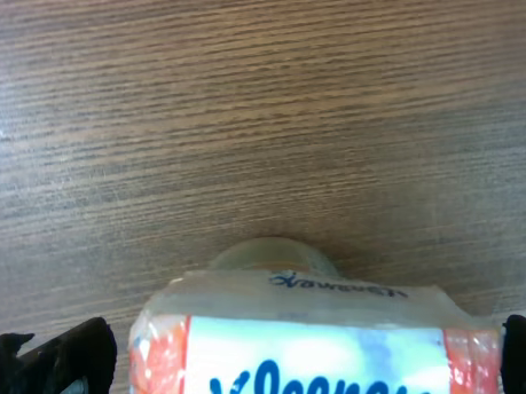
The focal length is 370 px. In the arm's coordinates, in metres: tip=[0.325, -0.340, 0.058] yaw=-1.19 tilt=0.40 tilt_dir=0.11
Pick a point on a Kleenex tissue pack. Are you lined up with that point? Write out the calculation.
Kleenex tissue pack: pixel (314, 361)
Going straight down, the gripper lands at: (290, 272)
Error right in the image ~ -0.002 m
Error up in the image ~ 0.013 m (measured in the arm's xy plane; from this camera angle, the point appears below the landing spot)
Image right, in the arm's axes = (cos(yaw), sin(yaw)) = (cos(-1.19), sin(-1.19)) = (0.372, -0.928)
Image up, in the arm's axes = (-sin(yaw), cos(yaw)) = (0.928, 0.372)
Move = error right * image right + error up * image up = -0.002 * (0.372, -0.928) + 0.013 * (0.928, 0.372) = (0.011, 0.007) m
New position = tip + move = (0.325, -0.340) + (0.011, 0.007) = (0.336, -0.333) m
Length of the move = sqrt(0.011**2 + 0.007**2) = 0.013 m
Lined up (within 0.02 m)? 0.013 < 0.02, so yes
